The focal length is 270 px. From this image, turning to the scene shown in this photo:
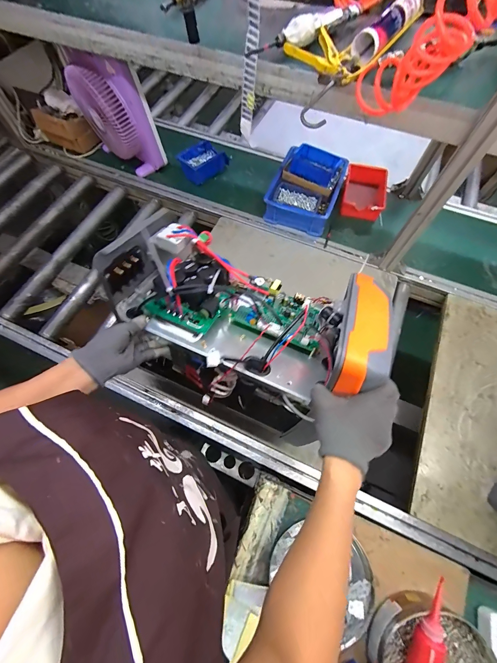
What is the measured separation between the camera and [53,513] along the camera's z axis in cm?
17.2

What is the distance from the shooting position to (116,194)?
1026 mm

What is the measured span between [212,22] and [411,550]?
50.90 inches

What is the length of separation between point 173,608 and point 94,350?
324 millimetres

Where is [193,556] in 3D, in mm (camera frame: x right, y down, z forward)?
(-47, 192, 230)

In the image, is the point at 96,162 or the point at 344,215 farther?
the point at 96,162

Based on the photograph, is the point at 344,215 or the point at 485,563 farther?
the point at 344,215

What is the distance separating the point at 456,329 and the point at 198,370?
72.7 cm

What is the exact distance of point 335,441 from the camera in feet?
1.116

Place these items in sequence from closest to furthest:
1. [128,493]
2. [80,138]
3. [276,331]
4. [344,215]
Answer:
1. [128,493]
2. [276,331]
3. [344,215]
4. [80,138]

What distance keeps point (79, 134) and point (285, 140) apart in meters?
0.783

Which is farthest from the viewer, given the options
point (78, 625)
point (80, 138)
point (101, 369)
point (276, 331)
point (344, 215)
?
point (80, 138)

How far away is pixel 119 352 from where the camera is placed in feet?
1.392

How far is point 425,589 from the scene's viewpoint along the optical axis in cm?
50.4

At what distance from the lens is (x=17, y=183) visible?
107.6 cm

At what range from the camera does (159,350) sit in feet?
1.595

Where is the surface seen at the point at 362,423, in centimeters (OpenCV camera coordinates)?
(14.6, 11.8, 34.5)

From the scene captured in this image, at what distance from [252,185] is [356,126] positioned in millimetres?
468

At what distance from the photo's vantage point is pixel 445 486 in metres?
0.602

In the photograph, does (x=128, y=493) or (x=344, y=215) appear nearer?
(x=128, y=493)

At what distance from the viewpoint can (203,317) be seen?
1.519 feet

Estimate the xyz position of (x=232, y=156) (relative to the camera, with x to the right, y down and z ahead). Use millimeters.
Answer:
(-64, -692, 1063)

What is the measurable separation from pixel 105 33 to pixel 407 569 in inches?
51.74
